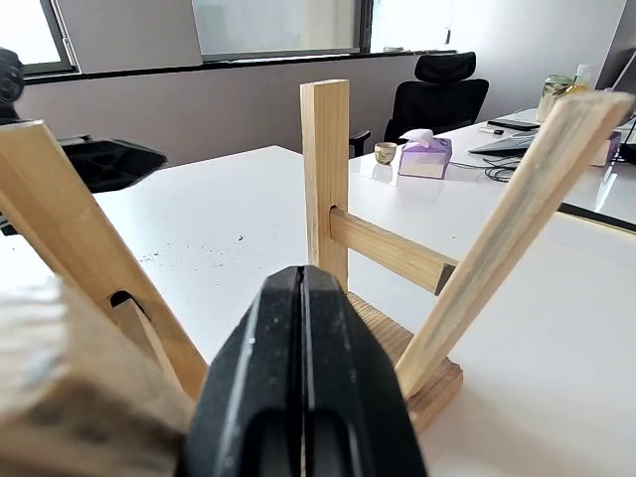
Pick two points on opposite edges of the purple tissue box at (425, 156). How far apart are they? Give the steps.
Physical size ~ 10.3 cm
Edge pixels: (401, 154), (449, 159)
Size in pixels = sqrt((449 - 401)**2 + (159 - 154)**2) = 48 px
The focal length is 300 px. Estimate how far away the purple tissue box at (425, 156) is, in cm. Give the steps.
Depth = focal length * physical size / size in pixels = 300 * 10.3 / 48 = 64.4 cm
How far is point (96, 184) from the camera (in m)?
0.171
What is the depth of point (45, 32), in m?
0.979
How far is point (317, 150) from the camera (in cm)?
20.6
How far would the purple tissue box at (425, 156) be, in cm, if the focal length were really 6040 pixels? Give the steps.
Depth = focal length * physical size / size in pixels = 6040 * 10.3 / 48 = 1296.1 cm
